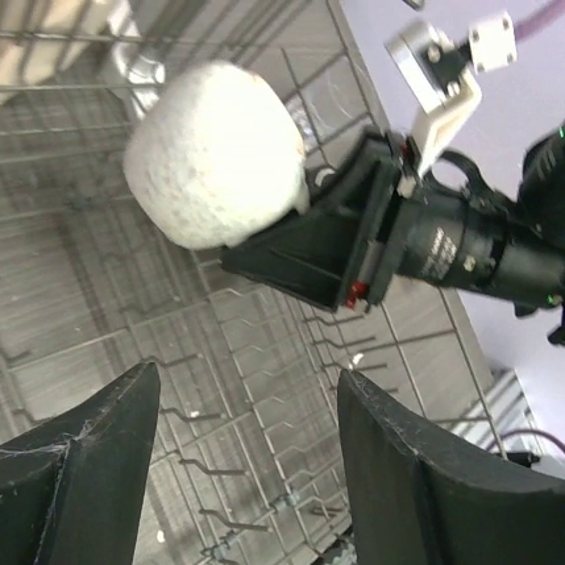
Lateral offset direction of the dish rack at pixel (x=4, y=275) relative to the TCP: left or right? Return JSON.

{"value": "left"}

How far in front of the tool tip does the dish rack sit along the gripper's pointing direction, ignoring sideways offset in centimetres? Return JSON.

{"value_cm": 19.9}

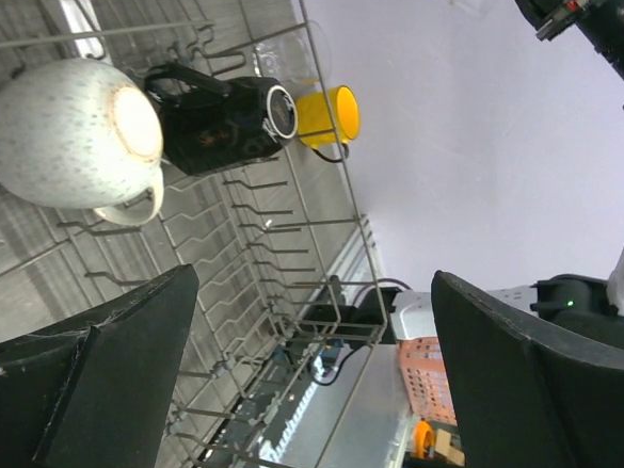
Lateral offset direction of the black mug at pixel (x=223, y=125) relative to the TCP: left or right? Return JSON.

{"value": "left"}

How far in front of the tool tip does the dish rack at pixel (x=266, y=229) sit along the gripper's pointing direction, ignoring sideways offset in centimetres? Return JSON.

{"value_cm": 27.5}

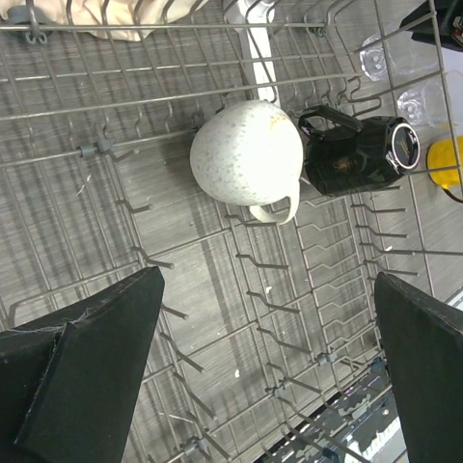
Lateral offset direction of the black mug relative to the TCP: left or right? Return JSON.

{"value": "right"}

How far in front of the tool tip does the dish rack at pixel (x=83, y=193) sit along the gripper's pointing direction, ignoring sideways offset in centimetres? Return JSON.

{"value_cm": 17.1}

